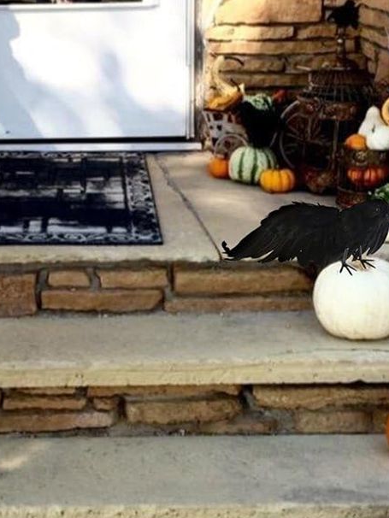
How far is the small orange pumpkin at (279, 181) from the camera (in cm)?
379.9
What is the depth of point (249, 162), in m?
3.89
